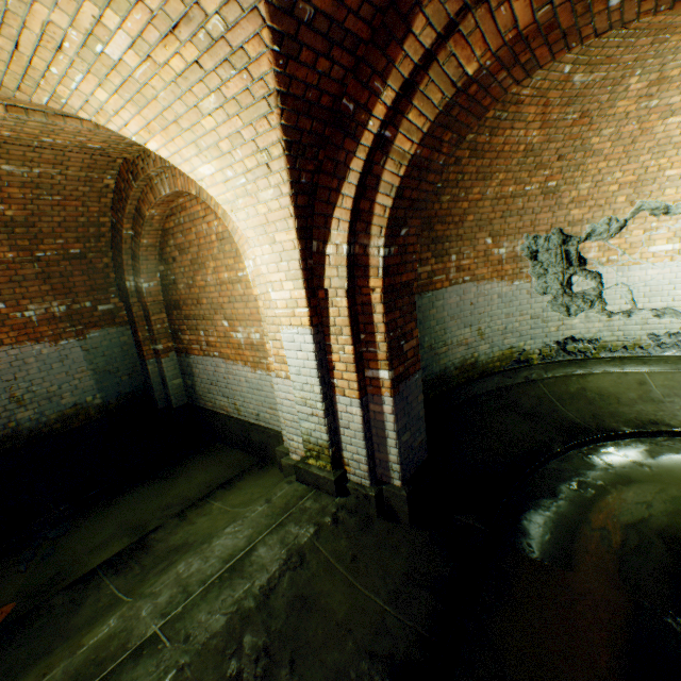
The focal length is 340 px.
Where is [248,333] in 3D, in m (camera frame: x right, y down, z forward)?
(-1.36, -0.10, 5.04)

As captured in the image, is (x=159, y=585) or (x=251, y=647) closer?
(x=251, y=647)

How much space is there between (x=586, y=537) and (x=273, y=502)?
3198 millimetres

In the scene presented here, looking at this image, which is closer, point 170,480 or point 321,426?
point 321,426

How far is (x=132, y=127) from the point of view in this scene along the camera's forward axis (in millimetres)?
2998

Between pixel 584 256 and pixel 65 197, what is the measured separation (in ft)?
27.1

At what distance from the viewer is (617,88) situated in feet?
13.7

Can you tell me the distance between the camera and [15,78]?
275cm

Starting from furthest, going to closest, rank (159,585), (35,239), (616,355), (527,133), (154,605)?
(616,355) > (35,239) > (527,133) > (159,585) > (154,605)

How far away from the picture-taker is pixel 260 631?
2.54m

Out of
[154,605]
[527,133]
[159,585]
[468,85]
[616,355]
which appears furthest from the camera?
[616,355]

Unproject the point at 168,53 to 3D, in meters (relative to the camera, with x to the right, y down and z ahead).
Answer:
(-1.14, -1.90, 2.26)

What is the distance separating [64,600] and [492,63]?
18.9 feet

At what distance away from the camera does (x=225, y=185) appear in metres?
3.14

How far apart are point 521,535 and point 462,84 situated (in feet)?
13.3

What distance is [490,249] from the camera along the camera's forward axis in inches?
215

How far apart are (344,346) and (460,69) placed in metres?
2.29

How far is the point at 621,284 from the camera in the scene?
570cm

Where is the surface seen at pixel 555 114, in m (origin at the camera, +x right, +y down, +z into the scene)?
(2.75, -2.89, 4.35)

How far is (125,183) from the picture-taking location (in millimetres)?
5211

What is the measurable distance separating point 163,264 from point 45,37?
13.1 ft

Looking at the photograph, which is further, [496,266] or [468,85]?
[496,266]

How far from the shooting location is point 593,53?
11.9 feet
